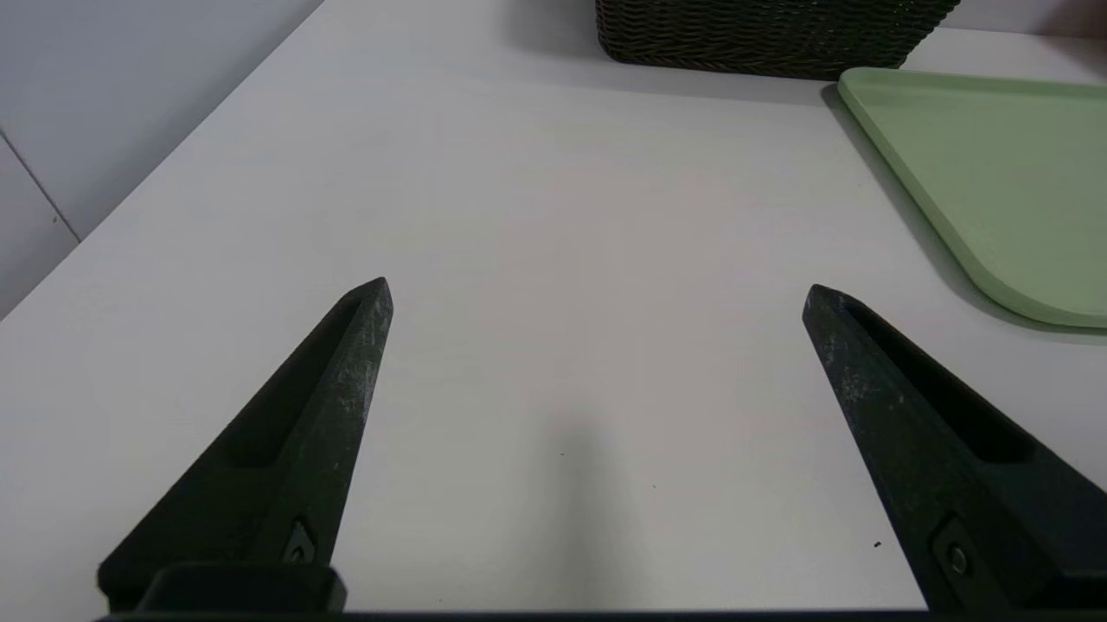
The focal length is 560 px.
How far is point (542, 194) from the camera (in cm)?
30.6
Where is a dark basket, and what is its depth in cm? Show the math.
Location: (774, 37)
Opposite edges: (599, 39), (921, 39)
Apparent size = 921 - 599 = 322 px
Actual size ≈ 23.4 cm
Distance = focal length × actual size / apparent size = 560 × 23.4 / 322 = 40.7 cm
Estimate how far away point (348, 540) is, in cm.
17.1
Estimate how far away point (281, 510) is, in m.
0.069
